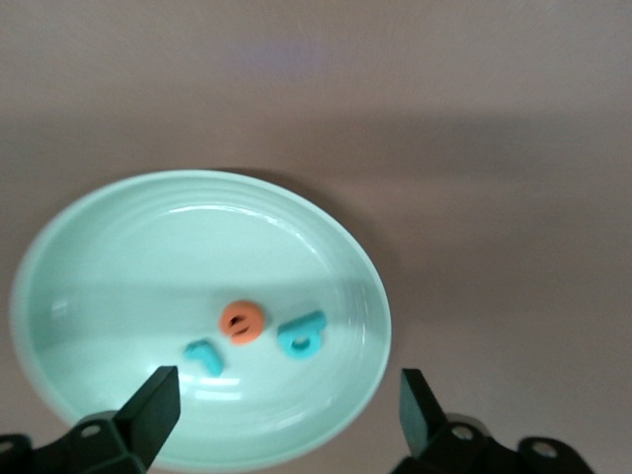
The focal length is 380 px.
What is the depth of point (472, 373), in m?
0.264
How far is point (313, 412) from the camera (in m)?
0.251
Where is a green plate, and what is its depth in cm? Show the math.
Pixel: (119, 237)
Edges: (11, 321), (390, 321)
Size in the image = 390 - 11 = 379 px
Actual size ≈ 19.7 cm
Depth = focal length × actual size / size in the image = 380 × 19.7 / 379 = 19.8 cm
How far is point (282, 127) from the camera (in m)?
0.192
